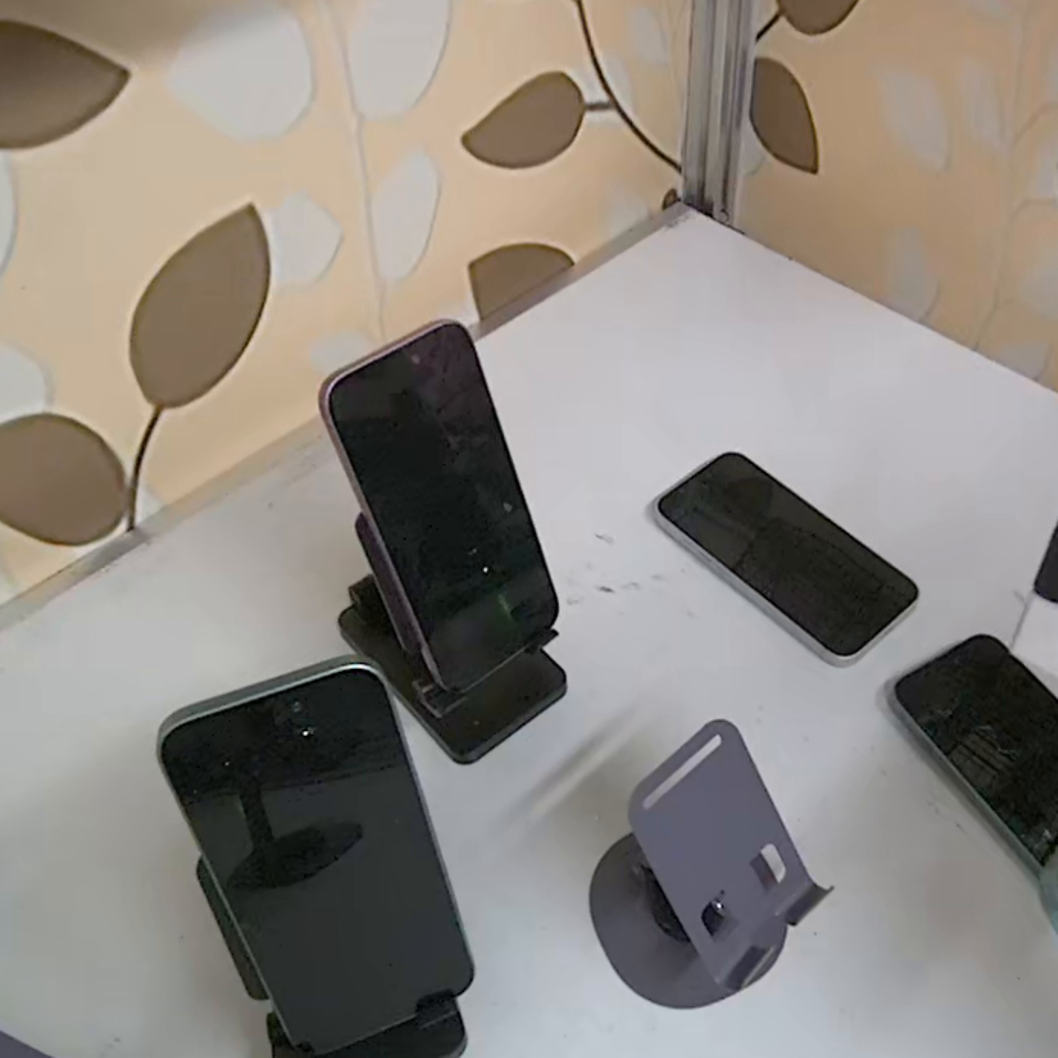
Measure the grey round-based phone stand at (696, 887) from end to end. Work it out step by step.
True size ≈ 8.9 cm
Endpoints: (639, 784), (750, 985)
Apparent size = √((750 - 639)² + (985 - 784)²) = 230 px
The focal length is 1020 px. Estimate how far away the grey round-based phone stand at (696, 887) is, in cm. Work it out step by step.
Distance = focal length × true size / apparent size = 1020 × 8.9 / 230 = 39.5 cm
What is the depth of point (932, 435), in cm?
64.0
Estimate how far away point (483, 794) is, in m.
0.482
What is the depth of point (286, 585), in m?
0.561
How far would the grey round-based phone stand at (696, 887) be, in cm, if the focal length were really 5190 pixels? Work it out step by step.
Distance = focal length × true size / apparent size = 5190 × 8.9 / 230 = 200.8 cm
